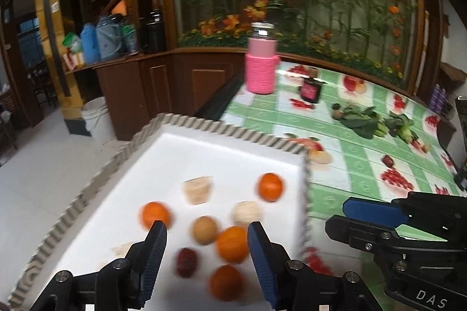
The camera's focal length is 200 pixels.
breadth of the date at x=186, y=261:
2.0 cm
